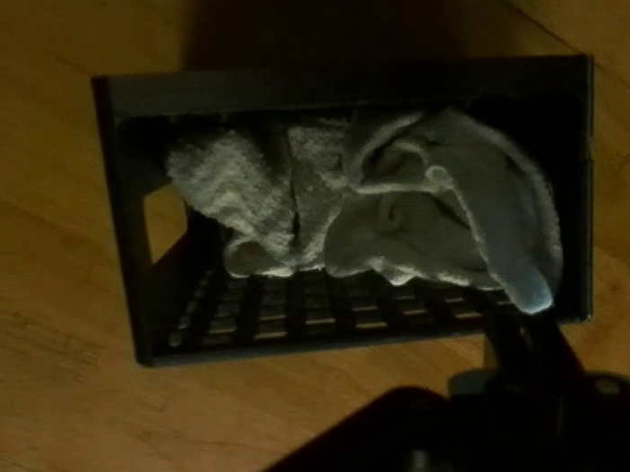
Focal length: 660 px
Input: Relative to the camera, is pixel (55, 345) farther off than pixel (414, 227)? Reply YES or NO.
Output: YES
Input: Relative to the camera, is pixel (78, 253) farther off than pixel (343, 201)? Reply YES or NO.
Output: YES
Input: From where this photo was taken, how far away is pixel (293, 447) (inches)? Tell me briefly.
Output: It's 13.3 inches away.
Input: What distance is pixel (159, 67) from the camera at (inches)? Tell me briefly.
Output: 12.0 inches.
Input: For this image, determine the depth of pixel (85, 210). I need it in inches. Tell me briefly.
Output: That's 12.4 inches.
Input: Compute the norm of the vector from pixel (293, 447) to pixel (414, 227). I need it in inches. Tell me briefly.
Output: roughly 6.2 inches
